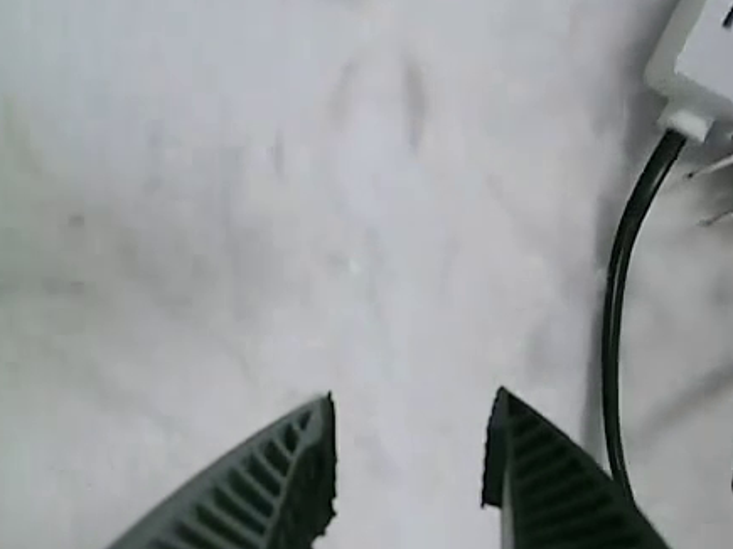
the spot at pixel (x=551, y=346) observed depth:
19.3 centimeters.
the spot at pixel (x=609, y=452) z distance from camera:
19.0 centimeters.
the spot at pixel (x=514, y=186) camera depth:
19.2 centimeters.
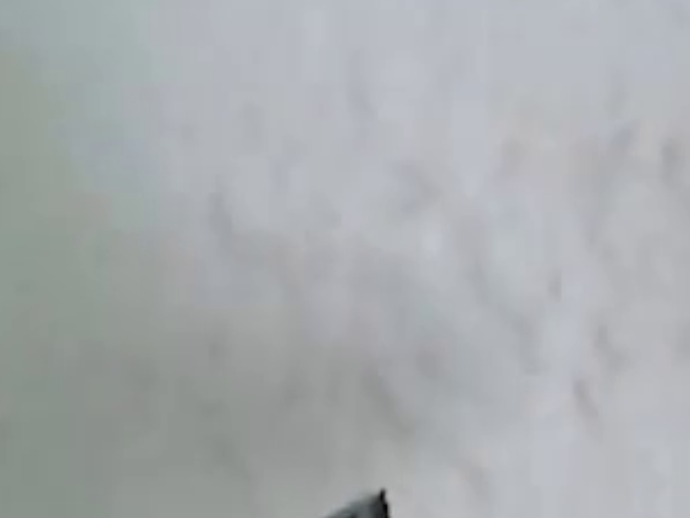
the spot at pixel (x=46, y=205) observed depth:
23.9 centimeters.
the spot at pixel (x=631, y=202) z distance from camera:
20.4 centimeters.
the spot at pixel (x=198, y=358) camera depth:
22.2 centimeters.
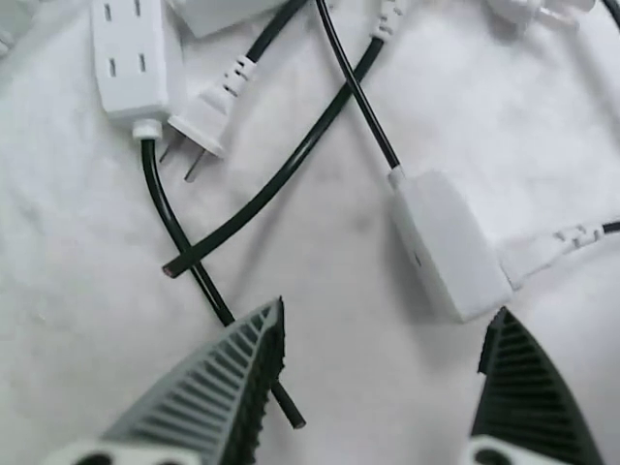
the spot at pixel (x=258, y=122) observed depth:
18.1 centimeters.
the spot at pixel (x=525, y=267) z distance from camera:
16.3 centimeters.
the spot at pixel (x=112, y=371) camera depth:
18.0 centimeters.
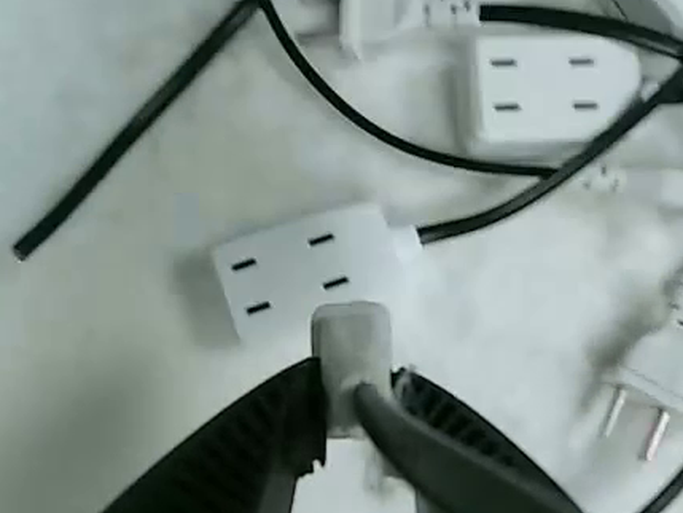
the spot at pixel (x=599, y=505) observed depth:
19.5 centimeters.
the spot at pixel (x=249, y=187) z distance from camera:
21.3 centimeters.
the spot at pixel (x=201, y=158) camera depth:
21.4 centimeters.
